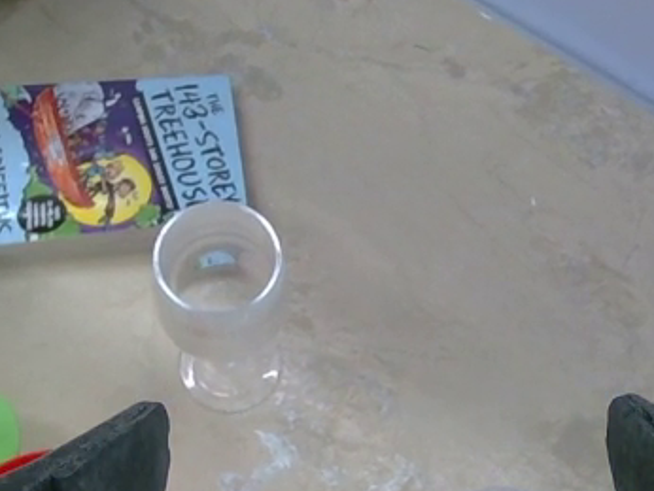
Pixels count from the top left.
how far away is the spot at pixel <603, 119> from the camera in this shot -> 634 mm
Which sits further from the lens, the spot at pixel <518, 321> or the spot at pixel <607, 33>? -> The spot at pixel <607, 33>
Let me know how far beyond the spot at pixel <120, 318> the spot at pixel <40, 12> sits along the viewing direction. -> 103 mm
From this vantage point, how far off is the spot at pixel <297, 246>? -> 555 mm
Give the 3D distance separating the spot at pixel <197, 108> and the spot at pixel <603, 119>. -> 339 mm
Could you estimate how far the spot at pixel <197, 108> is from the camera? -> 574 mm
what's the real distance the spot at pixel <297, 246> to the spot at pixel <518, 321> -> 174 mm
